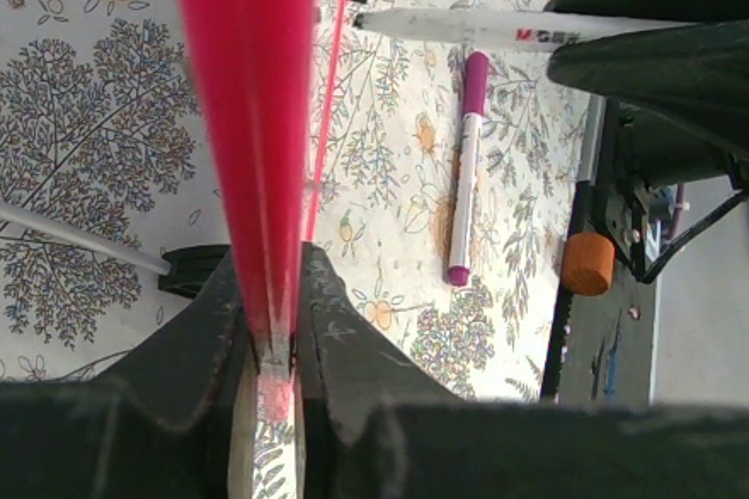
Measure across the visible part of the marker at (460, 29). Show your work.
True span ≈ 6.4 cm
Edge pixels: (356, 26), (618, 34)
Apparent span = √((618 - 356)² + (34 - 26)²) = 262 px
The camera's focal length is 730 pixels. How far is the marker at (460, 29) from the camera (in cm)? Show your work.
Depth = focal length × true span / apparent span = 730 × 6.4 / 262 = 17.8 cm
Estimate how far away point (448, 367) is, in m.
0.356
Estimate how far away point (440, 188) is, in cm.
38.2
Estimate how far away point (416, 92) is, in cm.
38.5
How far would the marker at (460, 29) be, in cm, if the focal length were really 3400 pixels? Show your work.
Depth = focal length × true span / apparent span = 3400 × 6.4 / 262 = 83.1 cm
